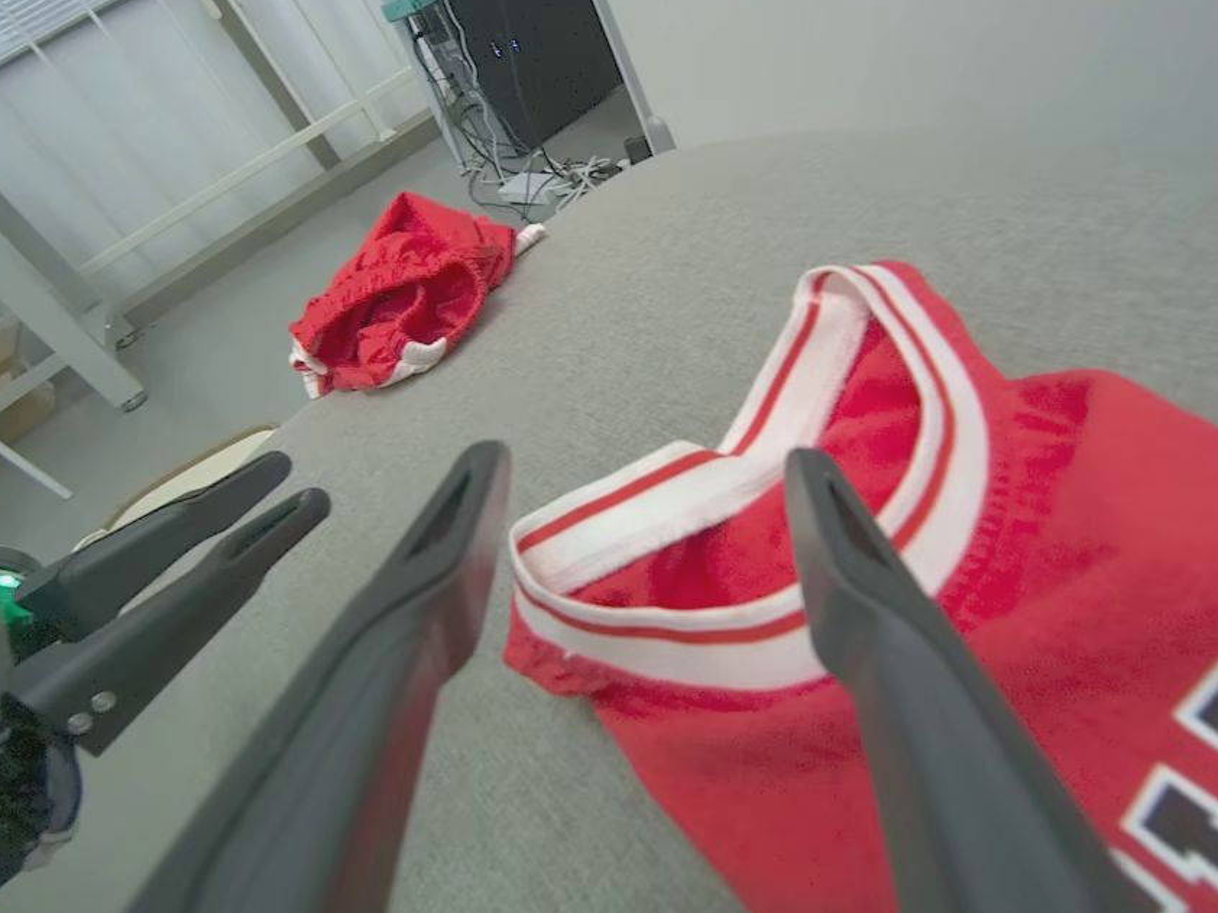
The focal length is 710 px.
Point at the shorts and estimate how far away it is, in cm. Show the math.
Location: (399, 291)
Endpoints: (323, 395), (471, 216)
Size in the image = √((471 - 323)² + (395 - 216)²) = 232 px
Actual size ≈ 15.0 cm
Distance from the camera = focal length × actual size / size in the image = 710 × 15.0 / 232 = 45.9 cm
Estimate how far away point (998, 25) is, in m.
0.602
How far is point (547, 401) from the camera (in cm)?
32.1
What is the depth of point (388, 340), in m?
0.404
